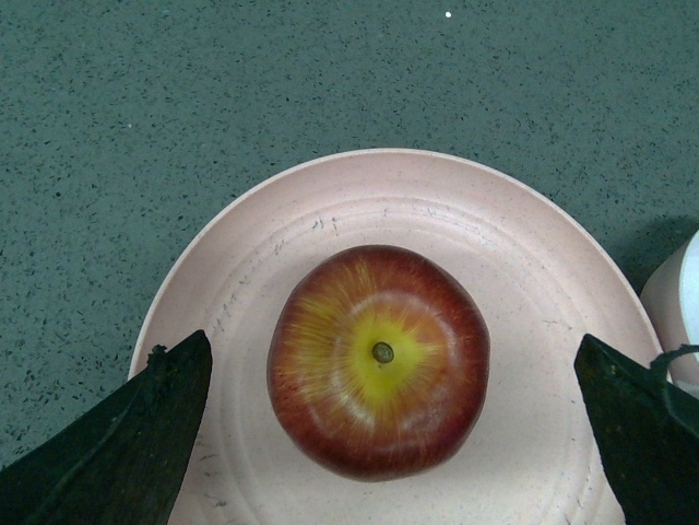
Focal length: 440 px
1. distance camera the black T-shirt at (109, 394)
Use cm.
Not in frame
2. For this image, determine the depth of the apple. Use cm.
About 13.3 cm
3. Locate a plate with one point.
(524, 275)
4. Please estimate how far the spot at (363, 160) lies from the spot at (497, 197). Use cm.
About 6.9 cm
